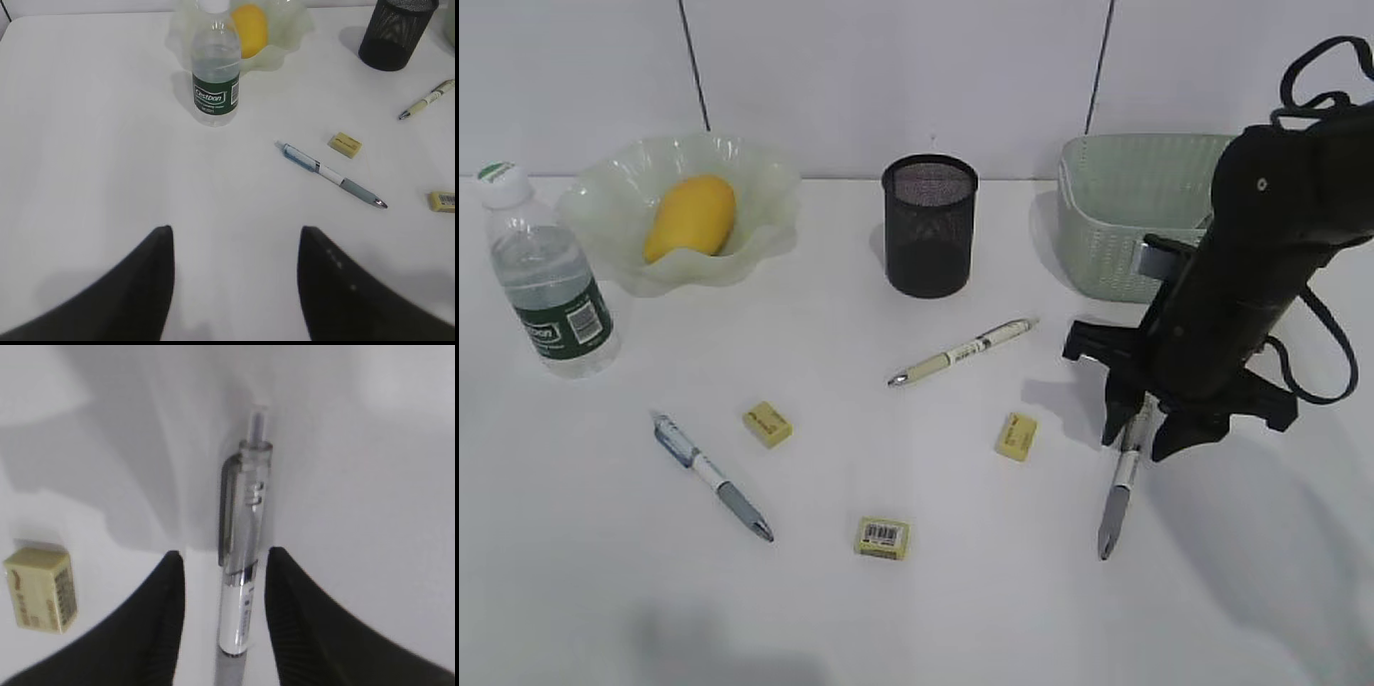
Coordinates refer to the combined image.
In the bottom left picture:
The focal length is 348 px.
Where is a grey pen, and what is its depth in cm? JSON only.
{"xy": [239, 580], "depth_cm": 12.6}
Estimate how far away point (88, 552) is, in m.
0.139
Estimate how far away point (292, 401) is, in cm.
10.5
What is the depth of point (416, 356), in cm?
9.6
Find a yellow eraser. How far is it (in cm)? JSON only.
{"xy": [39, 589], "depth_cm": 13.6}
